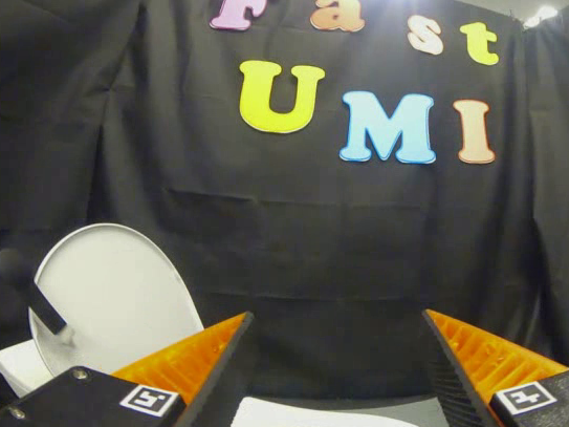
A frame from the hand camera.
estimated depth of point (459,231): 1.17 m.
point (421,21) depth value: 1.25 m.
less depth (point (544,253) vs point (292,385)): Point (544,253).
